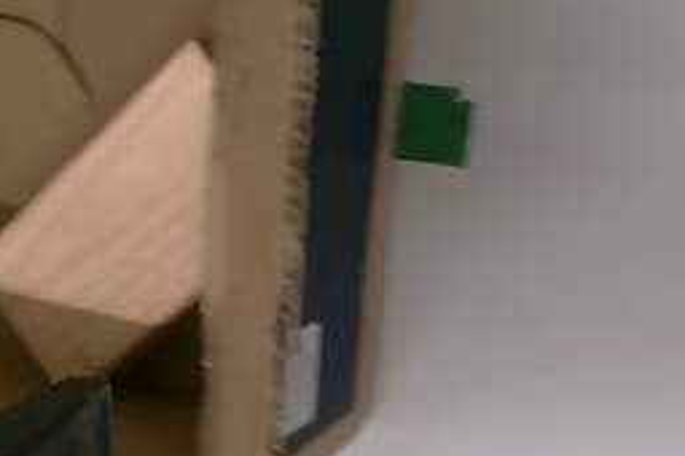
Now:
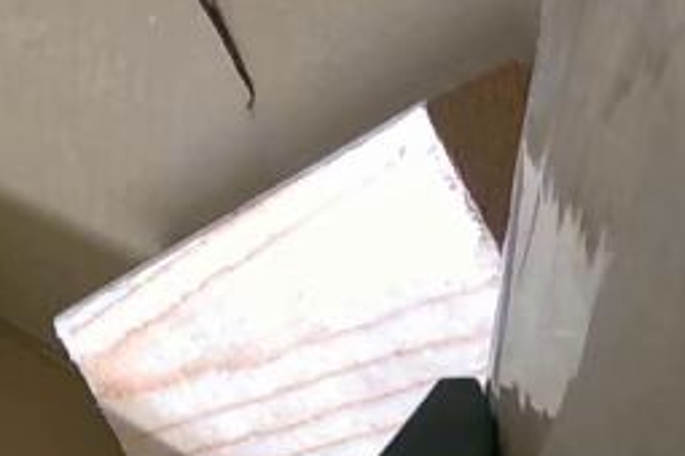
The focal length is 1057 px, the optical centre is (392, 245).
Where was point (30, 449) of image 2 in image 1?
out of view
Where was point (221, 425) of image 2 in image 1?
[96, 293]
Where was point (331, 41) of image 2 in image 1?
[141, 54]
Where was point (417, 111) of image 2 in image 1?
[193, 45]
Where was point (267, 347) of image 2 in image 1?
[119, 222]
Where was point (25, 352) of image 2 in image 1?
out of view
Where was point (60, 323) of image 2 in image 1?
out of view
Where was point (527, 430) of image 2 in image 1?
on the gripper
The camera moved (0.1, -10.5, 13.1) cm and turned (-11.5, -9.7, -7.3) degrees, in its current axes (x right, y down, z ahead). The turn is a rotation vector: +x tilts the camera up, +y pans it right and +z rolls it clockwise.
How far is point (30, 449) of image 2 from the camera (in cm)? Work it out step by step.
Same point in image 1: out of view, so can't triangulate
Depth by eye ~ 27.3 cm
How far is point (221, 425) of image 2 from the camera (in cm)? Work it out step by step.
Same point in image 1: (96, 293)
Lens distortion: small
With the camera's turn undone = (96, 293) rotated by (11.5, 9.7, 7.3) degrees = (289, 55)
Shift in y = 55 - 425 = -370 px
Pixels from centre = 55 - 245 = -190 px
Depth = (focal length * move down - pixels from centre * move ahead) / shift = (1057 * (-10.5) - (-190) * 13.1) / (-370) = (-11098.5 - (-2489)) / (-370) = -8609.5 / (-370) = 23.3 cm
